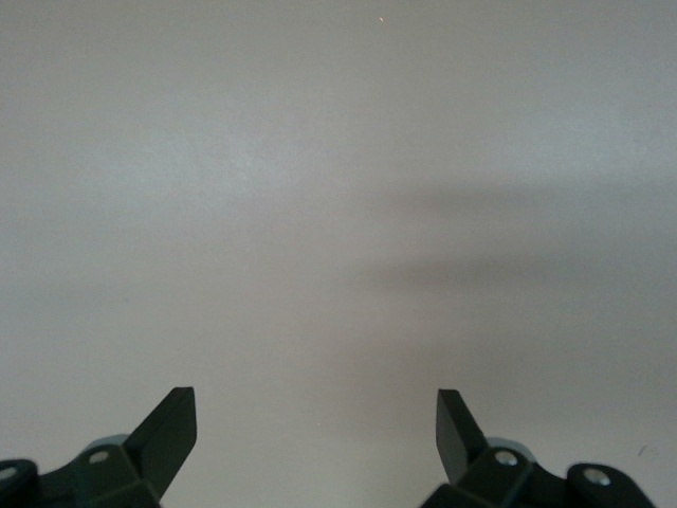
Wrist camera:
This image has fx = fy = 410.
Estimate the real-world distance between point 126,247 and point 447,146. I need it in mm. 430mm
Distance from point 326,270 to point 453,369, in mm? 219mm
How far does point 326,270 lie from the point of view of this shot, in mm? 532mm
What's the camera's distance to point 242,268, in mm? 536mm
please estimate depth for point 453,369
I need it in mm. 553mm
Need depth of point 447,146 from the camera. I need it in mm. 493mm
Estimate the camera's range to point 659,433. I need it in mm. 557mm
